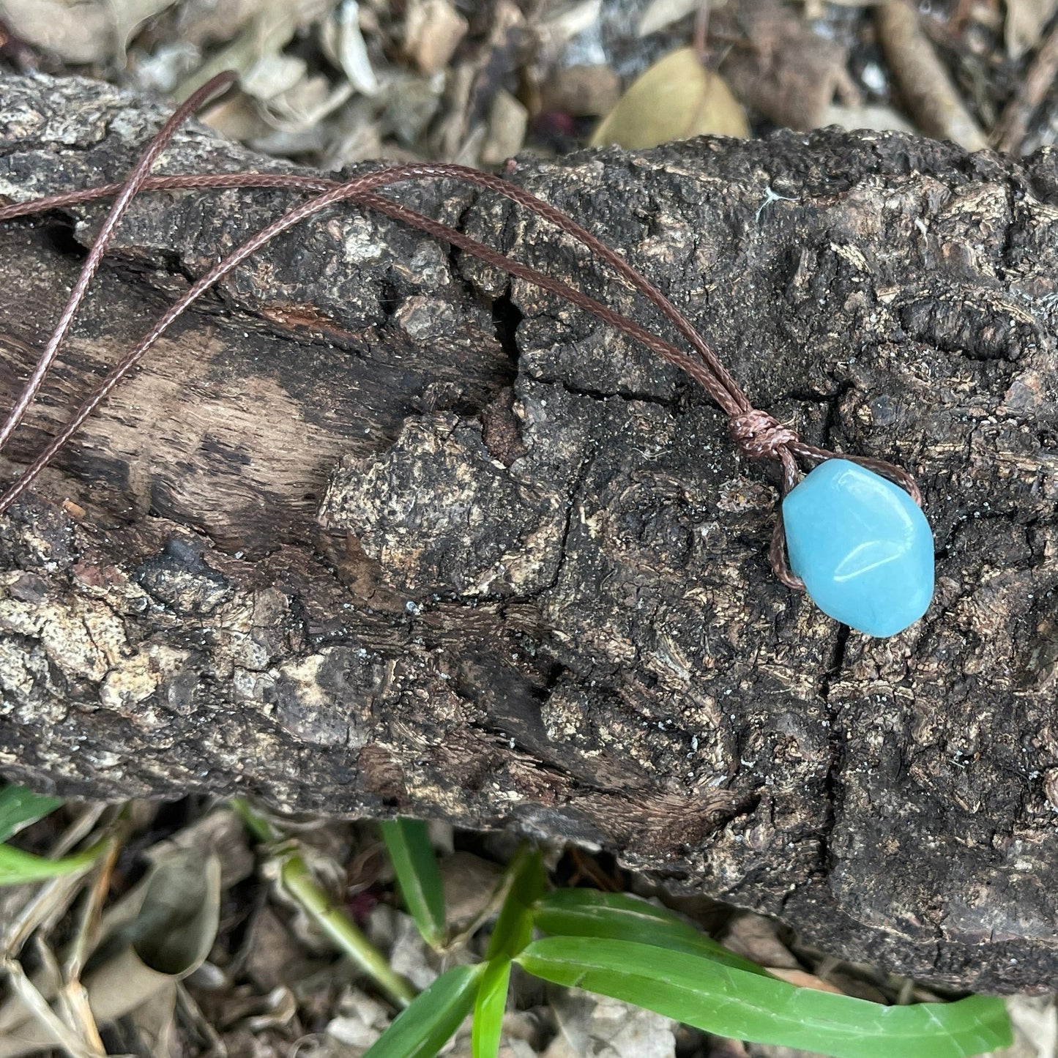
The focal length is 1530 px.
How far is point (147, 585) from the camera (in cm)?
16.9
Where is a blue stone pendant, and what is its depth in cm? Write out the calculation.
Pixel: (859, 548)
Edges: (815, 470), (906, 627)
Size in pixels = sqrt((906 - 815)^2 + (627 - 470)^2) = 181 px
True size: about 1.9 cm
Depth = focal length * true size / size in pixels = 1530 * 1.9 / 181 = 16.1 cm
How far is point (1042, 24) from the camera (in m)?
0.248
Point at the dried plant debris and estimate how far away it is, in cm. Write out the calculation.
Pixel: (673, 107)
Edges: (594, 132), (730, 92)
Size in pixels = sqrt((730 - 594)^2 + (132 - 92)^2) = 142 px
True size: about 2.2 cm
Depth = focal length * true size / size in pixels = 1530 * 2.2 / 142 = 23.7 cm
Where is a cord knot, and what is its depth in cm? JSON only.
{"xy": [761, 434], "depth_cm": 16.3}
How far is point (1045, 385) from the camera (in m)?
0.166
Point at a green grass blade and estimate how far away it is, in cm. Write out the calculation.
Pixel: (629, 922)
Edges: (539, 901), (764, 971)
Size in pixels = sqrt((764 - 539)^2 + (971 - 901)^2) = 236 px
True size: about 3.0 cm
Depth = focal length * true size / size in pixels = 1530 * 3.0 / 236 = 19.4 cm
